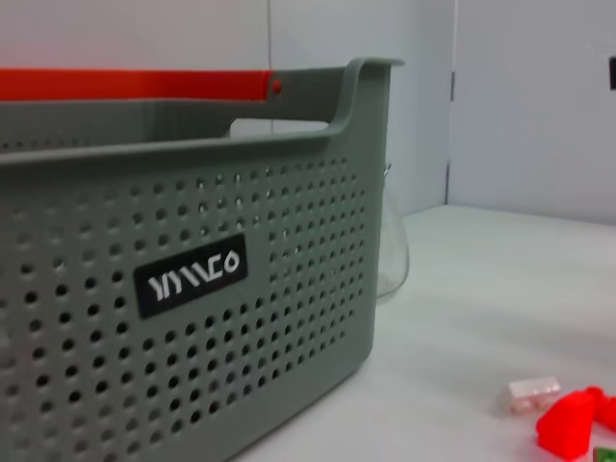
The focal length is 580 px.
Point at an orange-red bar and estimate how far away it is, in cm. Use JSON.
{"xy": [135, 85], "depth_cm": 48.5}
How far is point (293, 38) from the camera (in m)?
0.640
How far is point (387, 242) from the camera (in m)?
0.511
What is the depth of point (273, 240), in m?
0.282
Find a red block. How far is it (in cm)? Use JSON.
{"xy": [570, 423], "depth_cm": 28.8}
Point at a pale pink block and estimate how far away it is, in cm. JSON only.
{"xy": [532, 393], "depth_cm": 33.1}
